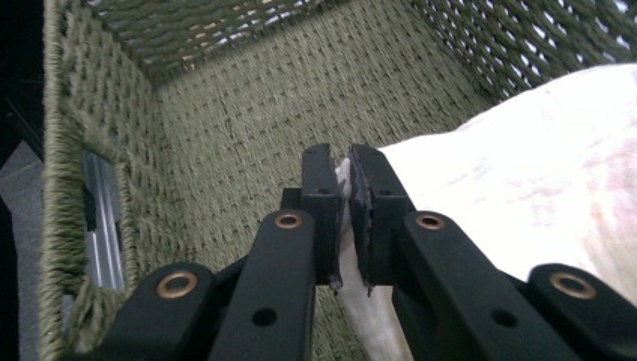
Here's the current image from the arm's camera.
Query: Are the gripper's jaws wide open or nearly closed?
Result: The gripper's jaws are nearly closed.
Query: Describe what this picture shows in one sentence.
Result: A black robot gripper reaches into a green woven basket and pinches a pale cloth with faint pink markings.
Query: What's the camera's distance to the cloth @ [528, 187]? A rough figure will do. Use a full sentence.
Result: The cloth @ [528, 187] appears at a camera distance of 11 centimetres.
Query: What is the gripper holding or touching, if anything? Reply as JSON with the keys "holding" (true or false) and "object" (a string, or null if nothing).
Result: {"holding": true, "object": "white cloth"}
